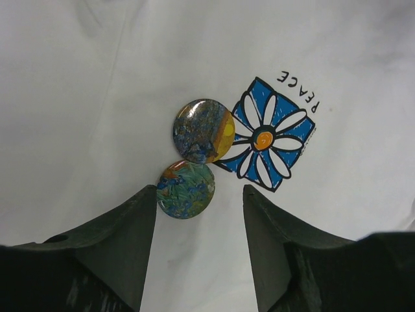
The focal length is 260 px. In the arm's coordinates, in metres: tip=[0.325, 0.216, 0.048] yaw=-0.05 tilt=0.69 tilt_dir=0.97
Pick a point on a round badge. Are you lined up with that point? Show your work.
Round badge: pixel (185, 189)
Going straight down, the gripper lands at: (183, 174)
Gap right in the image ~ 0.002 m
Gap up in the image ~ -0.012 m
Image right, in the arm's axes = (cos(yaw), sin(yaw)) = (cos(-0.05), sin(-0.05)) = (0.999, -0.050)
Image up, in the arm's axes = (-sin(yaw), cos(yaw)) = (0.050, 0.999)
Move = gap right * image right + gap up * image up = 0.002 * (0.999, -0.050) + (-0.012) * (0.050, 0.999) = (0.001, -0.012) m
New position = tip + move = (0.325, 0.216) + (0.001, -0.012) = (0.326, 0.204) m
Distance to move = sqrt(0.001**2 + (-0.012)**2) = 0.012 m
Lined up (within 0.02 m)? 0.012 < 0.02, so yes
